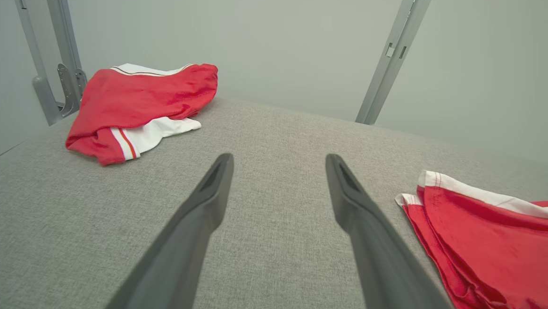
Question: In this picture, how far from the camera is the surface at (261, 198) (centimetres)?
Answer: Looks like 24.0 cm.

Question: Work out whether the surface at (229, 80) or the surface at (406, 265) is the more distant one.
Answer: The surface at (229, 80) is deeper.

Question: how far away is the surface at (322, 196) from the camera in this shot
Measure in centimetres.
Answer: Maybe 25.9 cm.

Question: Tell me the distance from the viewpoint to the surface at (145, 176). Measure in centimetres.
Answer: Around 23.3 cm.

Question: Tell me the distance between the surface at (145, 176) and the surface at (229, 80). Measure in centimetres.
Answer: I'd say 50.7 cm.

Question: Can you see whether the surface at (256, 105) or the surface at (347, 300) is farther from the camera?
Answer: The surface at (256, 105), by depth.

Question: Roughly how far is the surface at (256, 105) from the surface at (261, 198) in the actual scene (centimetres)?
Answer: Around 24.0 cm.

